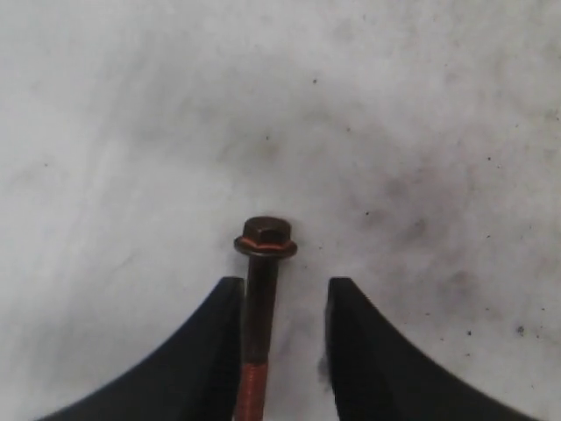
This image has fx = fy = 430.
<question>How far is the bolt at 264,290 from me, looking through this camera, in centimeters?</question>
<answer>13.5</answer>
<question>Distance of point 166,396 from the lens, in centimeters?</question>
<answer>6.4</answer>
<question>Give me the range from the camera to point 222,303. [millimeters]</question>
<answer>97</answer>
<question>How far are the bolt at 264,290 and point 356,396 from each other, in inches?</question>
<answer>2.2</answer>
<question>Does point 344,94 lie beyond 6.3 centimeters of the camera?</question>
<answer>yes</answer>
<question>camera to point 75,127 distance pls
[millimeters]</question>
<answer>129</answer>
